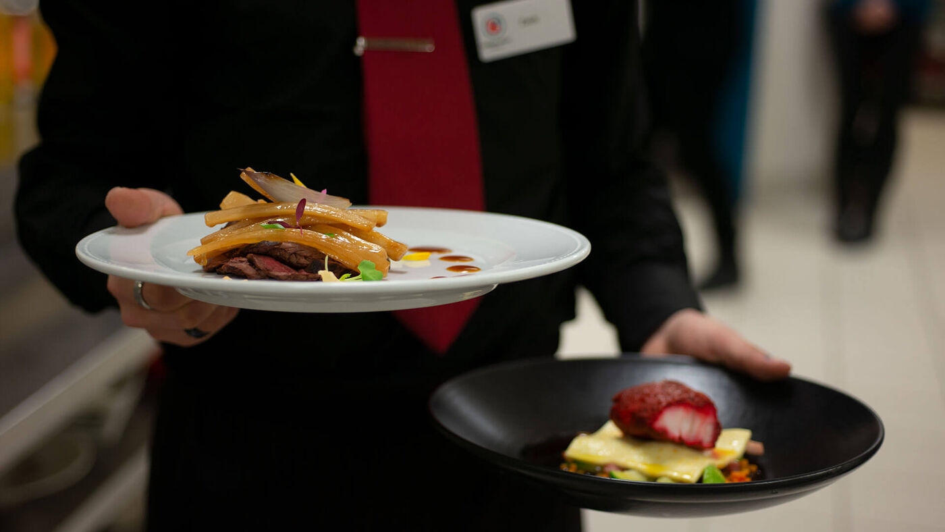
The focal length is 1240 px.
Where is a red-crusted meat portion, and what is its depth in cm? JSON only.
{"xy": [667, 414], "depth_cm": 77.2}
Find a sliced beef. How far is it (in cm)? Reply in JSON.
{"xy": [275, 262], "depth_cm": 66.0}
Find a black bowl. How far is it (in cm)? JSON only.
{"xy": [585, 393], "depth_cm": 83.6}
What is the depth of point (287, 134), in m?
0.817
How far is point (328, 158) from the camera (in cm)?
81.9
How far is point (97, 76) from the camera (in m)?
0.814
